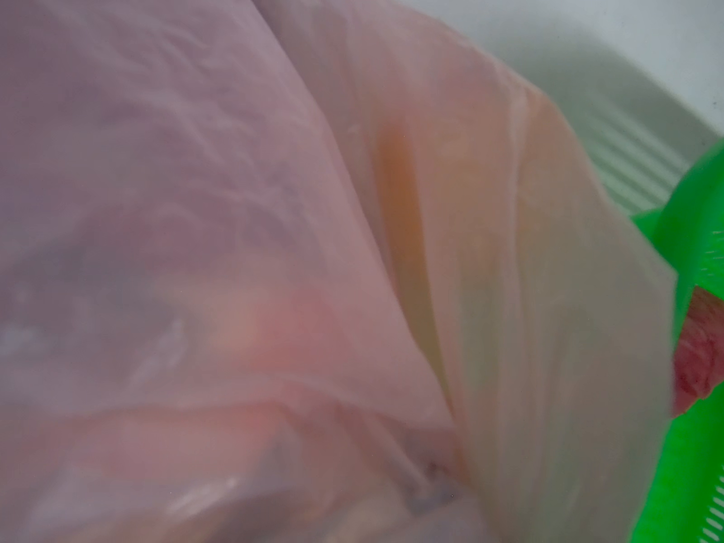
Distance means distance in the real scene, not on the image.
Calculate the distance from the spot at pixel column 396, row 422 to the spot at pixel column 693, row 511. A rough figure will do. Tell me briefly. The distance is about 28 centimeters.
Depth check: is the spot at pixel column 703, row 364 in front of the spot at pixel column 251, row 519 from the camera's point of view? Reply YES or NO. NO.
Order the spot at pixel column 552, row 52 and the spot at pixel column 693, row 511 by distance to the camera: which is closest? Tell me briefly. The spot at pixel column 552, row 52, it seems.
